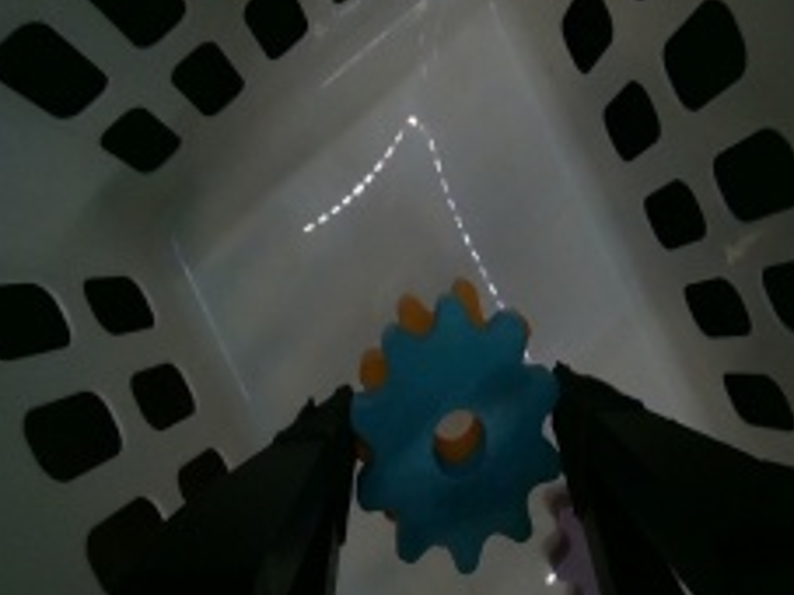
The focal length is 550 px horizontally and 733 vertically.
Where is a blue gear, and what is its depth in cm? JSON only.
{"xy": [466, 365], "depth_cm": 12.3}
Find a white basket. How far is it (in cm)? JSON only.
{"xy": [459, 106], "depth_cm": 20.4}
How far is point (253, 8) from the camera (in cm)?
15.9
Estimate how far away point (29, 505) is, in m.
0.12
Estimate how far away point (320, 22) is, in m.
0.18
